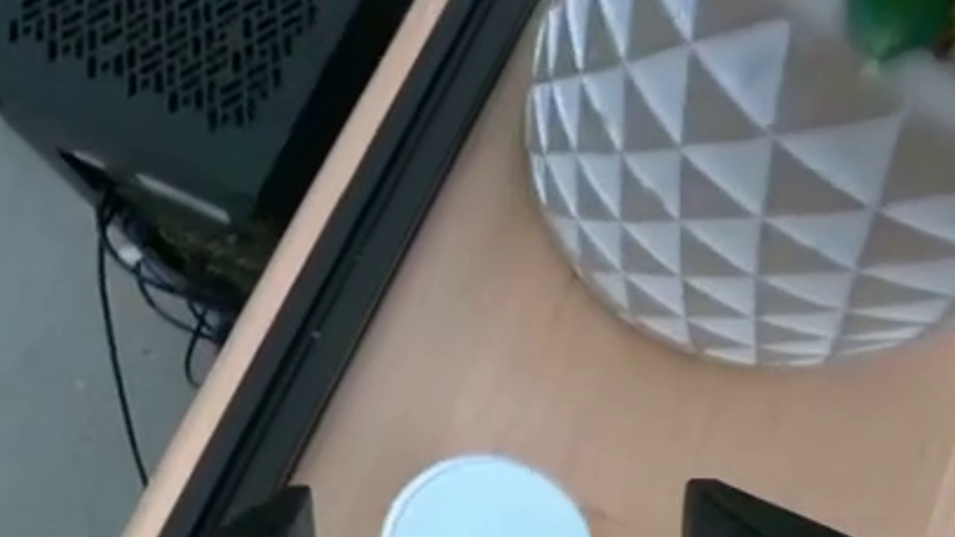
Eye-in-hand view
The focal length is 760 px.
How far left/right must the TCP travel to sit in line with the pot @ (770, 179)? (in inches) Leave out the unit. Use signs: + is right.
1.7
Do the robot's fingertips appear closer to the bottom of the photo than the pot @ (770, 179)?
yes
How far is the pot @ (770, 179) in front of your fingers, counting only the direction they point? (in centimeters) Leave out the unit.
2.4
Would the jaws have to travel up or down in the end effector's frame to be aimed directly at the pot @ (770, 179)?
up
